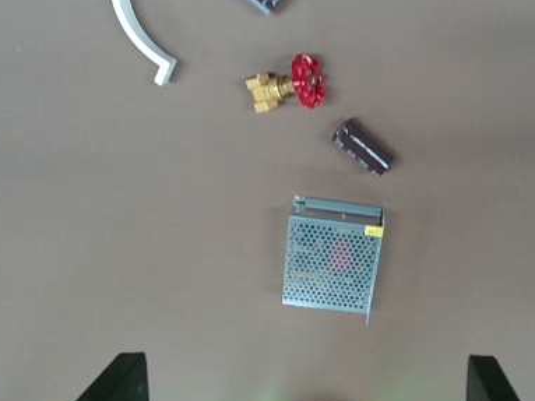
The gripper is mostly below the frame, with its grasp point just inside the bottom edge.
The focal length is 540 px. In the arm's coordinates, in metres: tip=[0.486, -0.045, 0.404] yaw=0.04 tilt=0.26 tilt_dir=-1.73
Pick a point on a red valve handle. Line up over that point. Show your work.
Red valve handle: pixel (306, 69)
Going straight down, the gripper lands at: (350, 105)
Offset right in the image ≈ -0.040 m
Offset up in the image ≈ 0.043 m
Image right, in the arm's axes = (cos(yaw), sin(yaw)) = (cos(0.04), sin(0.04)) = (0.999, 0.040)
Image up, in the arm's axes = (-sin(yaw), cos(yaw)) = (-0.040, 0.999)
Move = offset right × image right + offset up × image up = -0.040 × (0.999, 0.040) + 0.043 × (-0.040, 0.999) = (-0.042, 0.041) m
Goal = tip + move = (0.486, -0.045) + (-0.042, 0.041) = (0.444, -0.004) m
Distance to move = √((-0.042)² + 0.041²) = 0.059 m
Already lined up (within 0.02 m)? 0.059 ≥ 0.02, so no
